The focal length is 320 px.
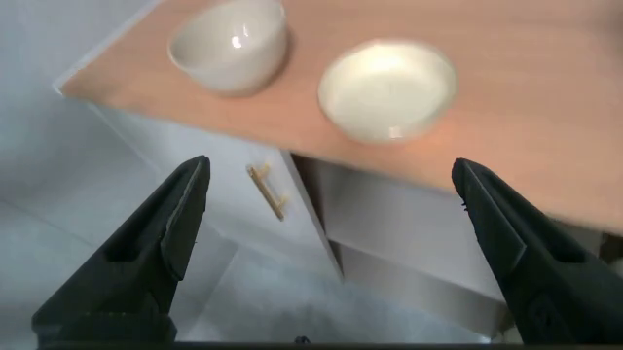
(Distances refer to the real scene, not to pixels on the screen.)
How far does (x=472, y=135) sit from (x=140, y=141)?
0.597m

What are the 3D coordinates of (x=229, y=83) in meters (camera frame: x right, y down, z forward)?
(-0.092, -0.102, 0.360)

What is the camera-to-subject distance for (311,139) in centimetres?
32.0

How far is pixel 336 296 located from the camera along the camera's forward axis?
0.966 m

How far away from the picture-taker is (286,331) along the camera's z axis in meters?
0.951

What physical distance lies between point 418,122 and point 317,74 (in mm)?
149

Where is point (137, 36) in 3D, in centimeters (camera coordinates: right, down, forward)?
(-31.6, -25.1, 58.0)

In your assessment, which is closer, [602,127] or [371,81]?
[602,127]

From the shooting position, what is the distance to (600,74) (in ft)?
0.956

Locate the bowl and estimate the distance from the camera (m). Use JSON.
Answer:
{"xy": [229, 44], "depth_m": 0.438}

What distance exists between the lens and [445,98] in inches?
12.40

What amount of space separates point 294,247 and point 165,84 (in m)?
0.476

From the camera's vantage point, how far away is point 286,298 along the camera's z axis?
1.000 m

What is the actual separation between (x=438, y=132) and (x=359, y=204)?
1.264ft

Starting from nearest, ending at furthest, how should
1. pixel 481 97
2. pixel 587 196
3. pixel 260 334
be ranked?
pixel 587 196, pixel 481 97, pixel 260 334

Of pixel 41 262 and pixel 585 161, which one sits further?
pixel 41 262

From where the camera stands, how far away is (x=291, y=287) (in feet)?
3.325

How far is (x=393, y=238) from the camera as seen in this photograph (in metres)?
0.602
